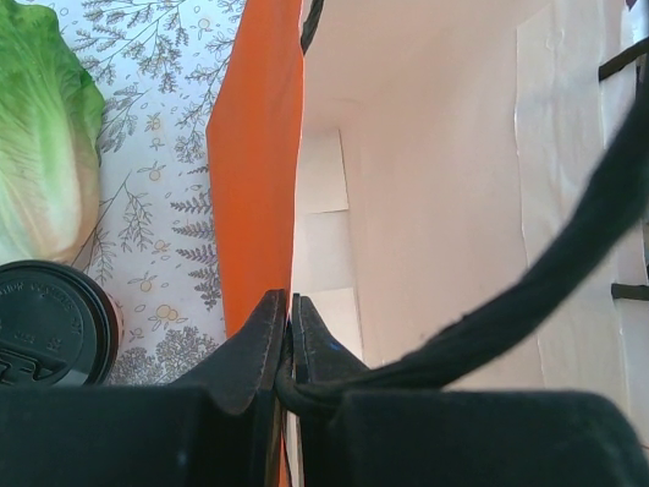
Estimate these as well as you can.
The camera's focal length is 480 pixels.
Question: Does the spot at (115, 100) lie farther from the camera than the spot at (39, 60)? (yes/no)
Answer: yes

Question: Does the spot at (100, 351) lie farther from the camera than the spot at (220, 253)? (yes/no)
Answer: no

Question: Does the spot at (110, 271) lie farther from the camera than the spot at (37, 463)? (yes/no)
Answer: yes

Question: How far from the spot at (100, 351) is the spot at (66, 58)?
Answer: 219 mm

